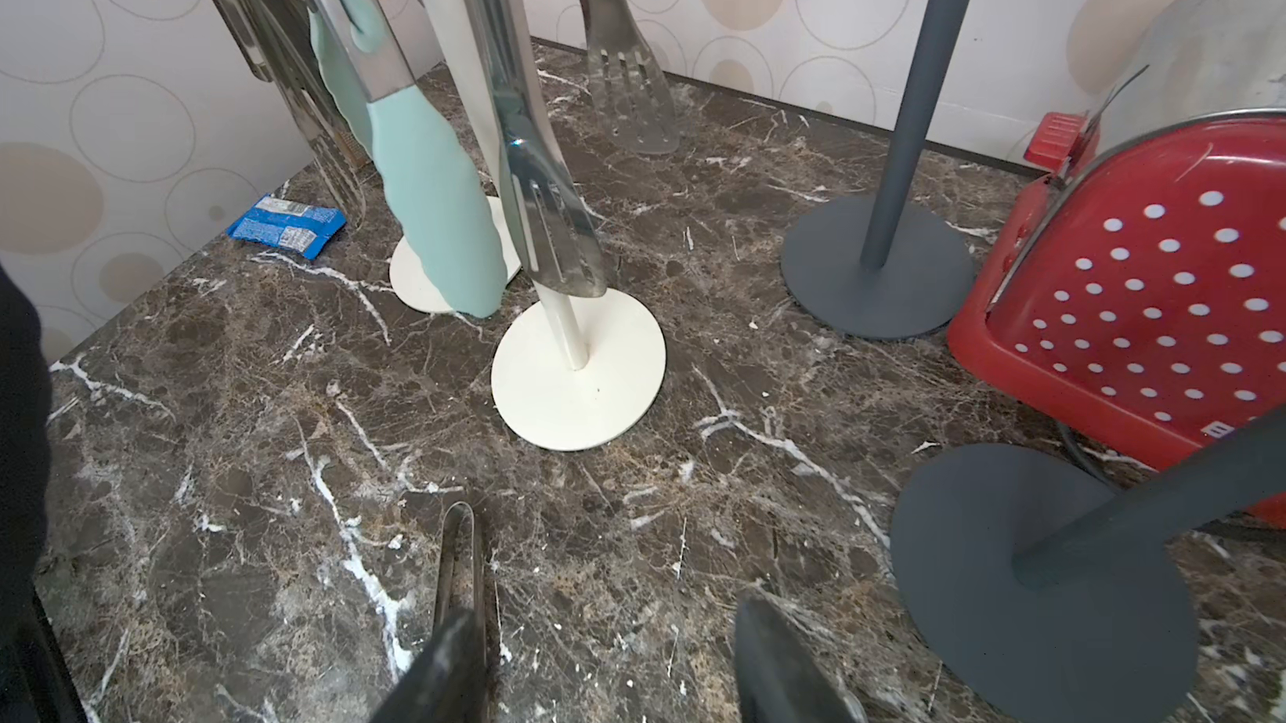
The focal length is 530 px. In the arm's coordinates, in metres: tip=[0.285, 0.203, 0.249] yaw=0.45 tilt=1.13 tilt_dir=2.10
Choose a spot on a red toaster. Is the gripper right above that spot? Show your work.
Red toaster: at (1167, 300)
Where the gripper would land: (683, 721)
Offset right in the image ~ 0.240 m
Offset up in the image ~ 0.143 m
Image right, in the arm's axes = (cos(yaw), sin(yaw)) = (cos(0.45), sin(0.45)) = (0.900, 0.435)
Image up, in the arm's axes = (-sin(yaw), cos(yaw)) = (-0.435, 0.900)
Move = offset right * image right + offset up * image up = 0.240 * (0.900, 0.435) + 0.143 * (-0.435, 0.900) = (0.154, 0.233) m
New position = tip + move = (0.285, 0.203) + (0.154, 0.233) = (0.439, 0.436) m
Distance to move = sqrt(0.154**2 + 0.233**2) = 0.279 m
Lined up (within 0.02 m)? 0.279 >= 0.02, so no
